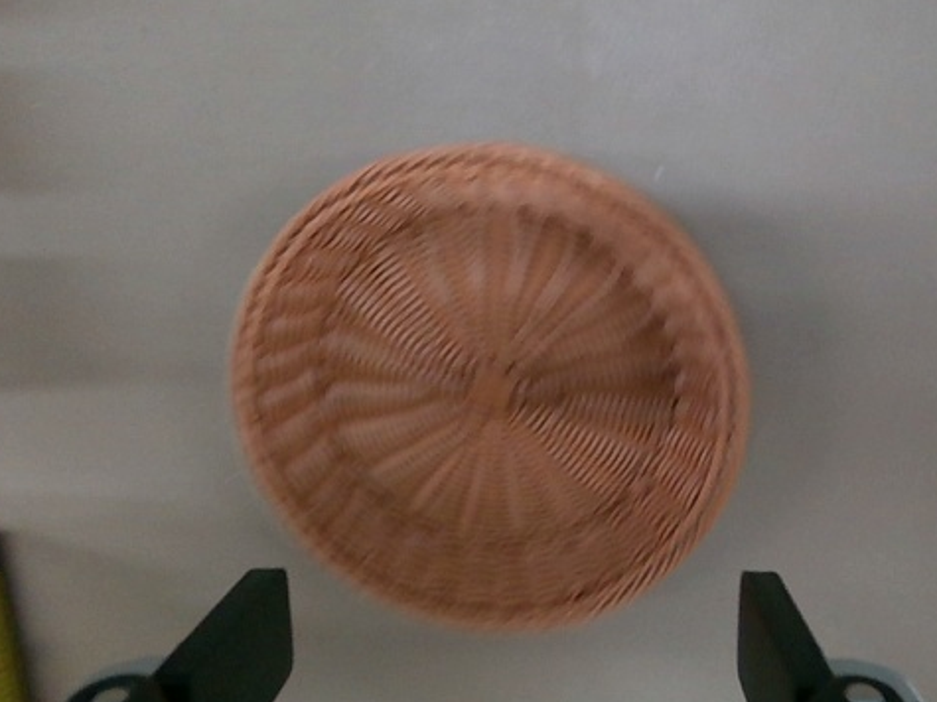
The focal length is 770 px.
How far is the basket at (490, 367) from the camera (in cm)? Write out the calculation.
True size ≈ 28.9 cm
Edge pixels: (233, 386), (746, 386)
Size in the image = 746 − 233 = 513 px
Depth = focal length × true size / size in the image = 770 × 28.9 / 513 = 43.4 cm
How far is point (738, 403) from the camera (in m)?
0.419
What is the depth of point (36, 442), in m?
0.515
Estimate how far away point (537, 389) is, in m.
0.474
